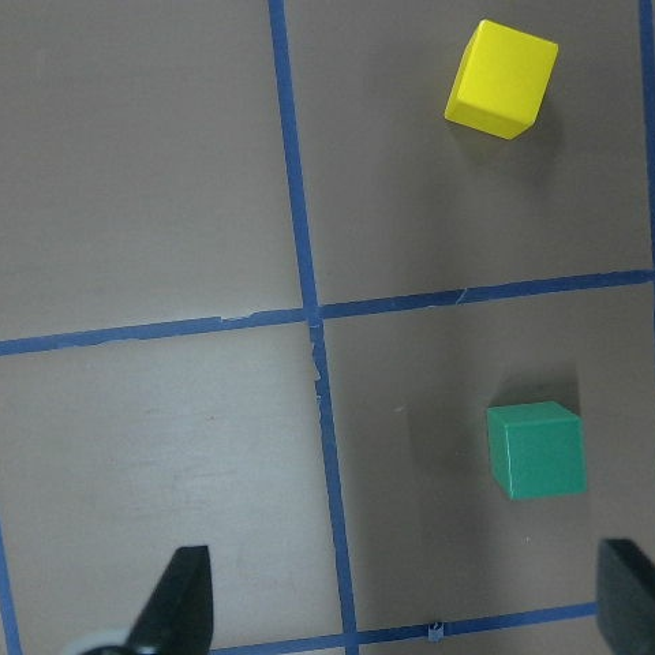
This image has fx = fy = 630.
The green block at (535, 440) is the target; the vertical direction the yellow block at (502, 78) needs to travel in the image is down.
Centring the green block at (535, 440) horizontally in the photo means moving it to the left.
